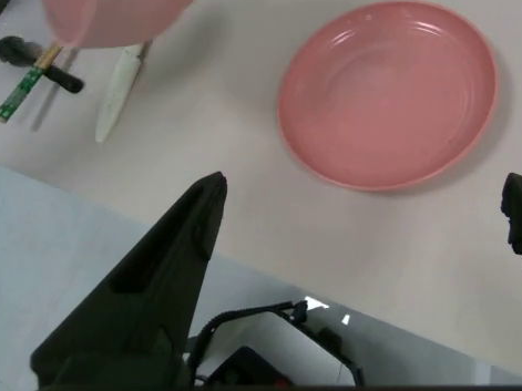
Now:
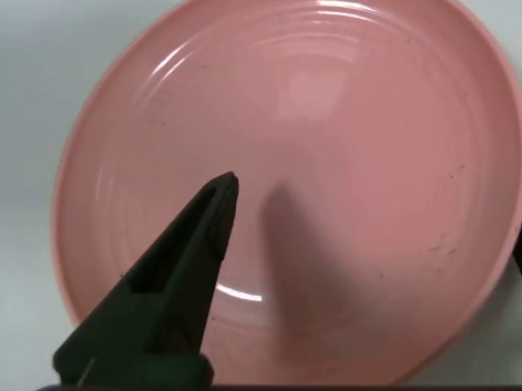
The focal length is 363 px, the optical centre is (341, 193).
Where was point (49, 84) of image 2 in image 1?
[263, 56]
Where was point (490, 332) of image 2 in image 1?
[470, 164]
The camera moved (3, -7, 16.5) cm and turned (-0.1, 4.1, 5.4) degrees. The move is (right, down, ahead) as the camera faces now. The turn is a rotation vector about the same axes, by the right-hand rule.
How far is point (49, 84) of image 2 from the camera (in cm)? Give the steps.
Match in image 1: (263, 56)
Lens distortion: small
Without the rotation = (263, 56) rotated by (0.1, -4.1, -5.4) degrees = (222, 62)
Parallax in x = 222 - 49 = 173 px
Pixels from centre = 222 - 341 = -119 px
Depth = (focal length * move right - pixels from centre * move ahead) / parallax = (363 * 3 - (-119) * 16.5) / 173 = (1089 - (-1963.5)) / 173 = 3052.5 / 173 = 17.6 cm
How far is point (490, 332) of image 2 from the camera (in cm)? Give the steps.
Match in image 1: (470, 164)
Lens distortion: small
Without the rotation = (470, 164) rotated by (0.1, -4.1, -5.4) degrees = (438, 153)
Parallax in y = 153 - 332 = -179 px
Pixels from centre = 153 - 193 = -40 px
Depth = (focal length * move down - pixels from centre * move ahead) / parallax = (363 * (-7) - (-40) * 16.5) / (-179) = (-2541 - (-660)) / (-179) = -1881 / (-179) = 10.5 cm
